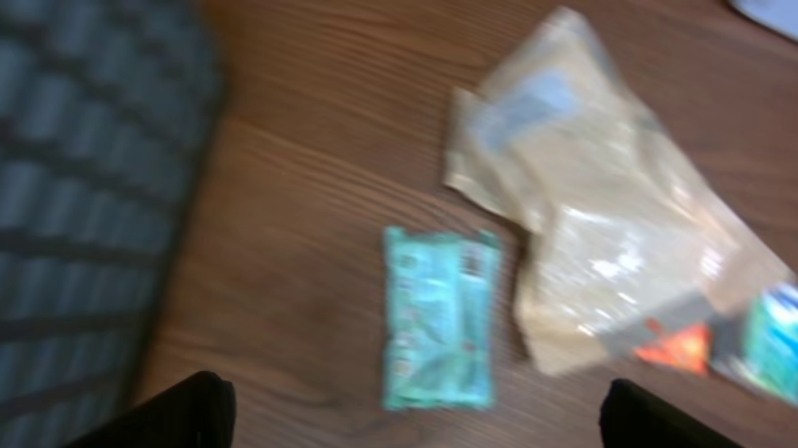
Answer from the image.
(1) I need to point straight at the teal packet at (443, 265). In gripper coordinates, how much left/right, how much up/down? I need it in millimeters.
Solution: The in-plane displacement from the gripper axis to the teal packet at (443, 265) amounts to 21 millimeters to the right and 74 millimeters down.
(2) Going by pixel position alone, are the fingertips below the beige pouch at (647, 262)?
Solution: Yes.
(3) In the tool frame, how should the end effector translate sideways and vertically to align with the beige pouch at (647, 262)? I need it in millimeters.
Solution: The sideways and vertical offset from the gripper's axis to the beige pouch at (647, 262) is 145 millimeters to the right and 57 millimeters down.
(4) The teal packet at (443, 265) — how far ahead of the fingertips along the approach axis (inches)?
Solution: Along where the gripper points, the separation between its tips and the teal packet at (443, 265) is 7.6 inches.
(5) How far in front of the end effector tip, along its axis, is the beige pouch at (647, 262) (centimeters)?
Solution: The beige pouch at (647, 262) lies ahead of the gripper tips, along the gripper axis, by 16.8 centimeters.
